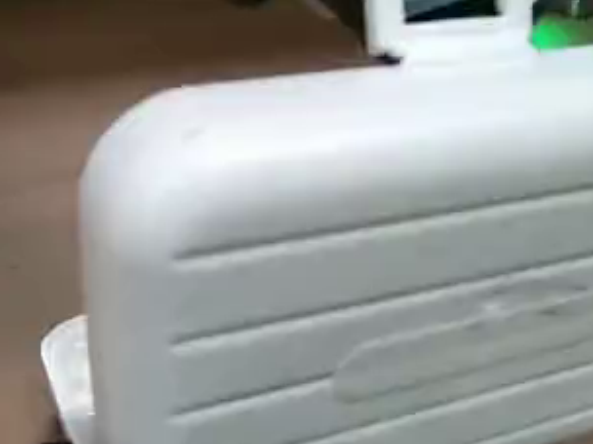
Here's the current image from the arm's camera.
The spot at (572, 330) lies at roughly 11.0 cm from the camera.
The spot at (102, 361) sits 8.6 cm from the camera.
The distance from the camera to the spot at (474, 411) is 11.1 cm.
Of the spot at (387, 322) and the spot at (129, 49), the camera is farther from the spot at (129, 49).
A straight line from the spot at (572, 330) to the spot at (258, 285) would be 5.2 cm long.
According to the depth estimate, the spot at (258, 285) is 8.1 cm from the camera.
